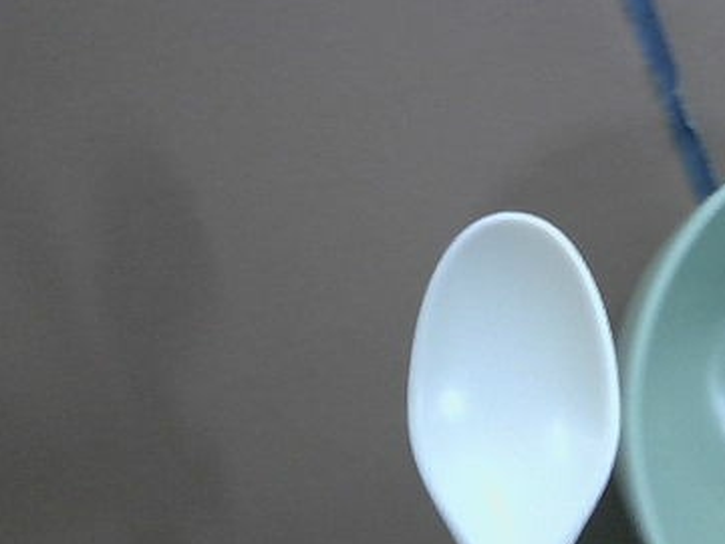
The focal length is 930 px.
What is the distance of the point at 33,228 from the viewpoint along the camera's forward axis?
25.4cm

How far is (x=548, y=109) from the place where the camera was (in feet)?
0.881

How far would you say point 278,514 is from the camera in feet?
0.842

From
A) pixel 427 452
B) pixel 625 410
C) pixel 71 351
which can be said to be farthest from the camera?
pixel 71 351

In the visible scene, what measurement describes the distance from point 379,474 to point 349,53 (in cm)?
11.7

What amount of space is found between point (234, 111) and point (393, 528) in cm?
12.2

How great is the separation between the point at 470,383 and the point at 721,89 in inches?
6.40

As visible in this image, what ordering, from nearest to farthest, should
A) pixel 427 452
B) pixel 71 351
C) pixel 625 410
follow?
pixel 427 452
pixel 625 410
pixel 71 351

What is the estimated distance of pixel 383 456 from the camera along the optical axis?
260 millimetres

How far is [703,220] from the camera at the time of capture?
8.38 inches

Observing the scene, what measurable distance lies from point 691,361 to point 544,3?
0.371 ft

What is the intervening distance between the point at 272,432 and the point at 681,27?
0.169 meters

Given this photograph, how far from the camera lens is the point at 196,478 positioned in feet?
0.838

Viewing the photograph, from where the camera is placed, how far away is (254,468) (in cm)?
25.7

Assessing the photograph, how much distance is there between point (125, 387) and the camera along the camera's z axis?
25.5 cm

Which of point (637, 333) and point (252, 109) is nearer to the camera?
point (637, 333)

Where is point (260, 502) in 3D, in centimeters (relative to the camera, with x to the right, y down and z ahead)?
(-2.6, 6.1, 25.7)

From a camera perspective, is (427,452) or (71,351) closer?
(427,452)

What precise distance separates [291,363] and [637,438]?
0.314ft

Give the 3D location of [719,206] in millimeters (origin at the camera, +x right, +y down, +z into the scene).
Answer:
(85, -15, 216)

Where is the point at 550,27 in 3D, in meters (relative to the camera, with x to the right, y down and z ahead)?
(0.056, -0.073, 0.270)

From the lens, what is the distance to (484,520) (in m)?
0.151
